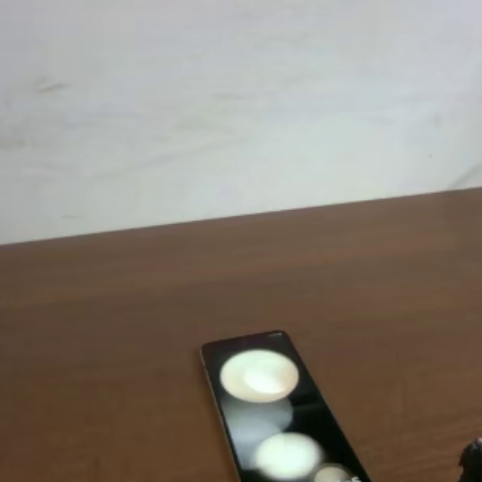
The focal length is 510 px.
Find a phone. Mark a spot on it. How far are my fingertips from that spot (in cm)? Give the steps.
Where the fingertips would meet: at (230, 462), depth ≈ 9.5 cm
Phone: at (302, 476), depth ≈ 29.0 cm
Ahead = object depth − fingertip depth = 29.0 − 9.5 = 19.5 cm
Right of the fingertips ≈ 3.9 cm
Down from the fingertips ≈ 7.7 cm
Distance = √(ahead² + right² + down²) = √(19.5² + 3.9² + 7.7²) = 21.3 cm
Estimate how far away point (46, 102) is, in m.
0.53
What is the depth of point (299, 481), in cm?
28.7
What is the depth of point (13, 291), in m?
0.50
